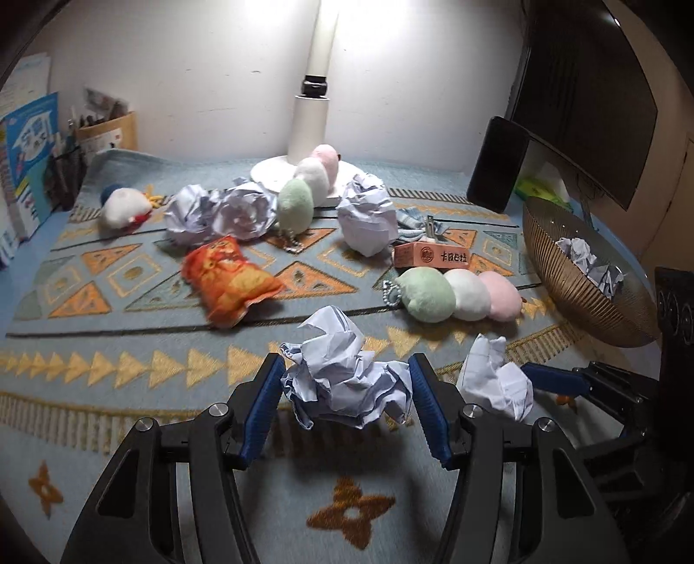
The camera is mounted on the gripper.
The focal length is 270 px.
- Depth of the surface at (361, 195) from the viewer? Report lengths in cm. Round it.
- 20cm
- Which is the more faraway one, the surface at (160, 116) or the surface at (302, 359)?
- the surface at (160, 116)
- How far is the surface at (257, 155) from me, looking through this camera? Report lengths in cm. Round it.
- 36cm
- what depth is the surface at (224, 220) at
Report lengths in cm. Round it.
- 20cm
- How far is the surface at (247, 202) from me, looking through this camera? Report lengths in cm. Round it.
- 19cm
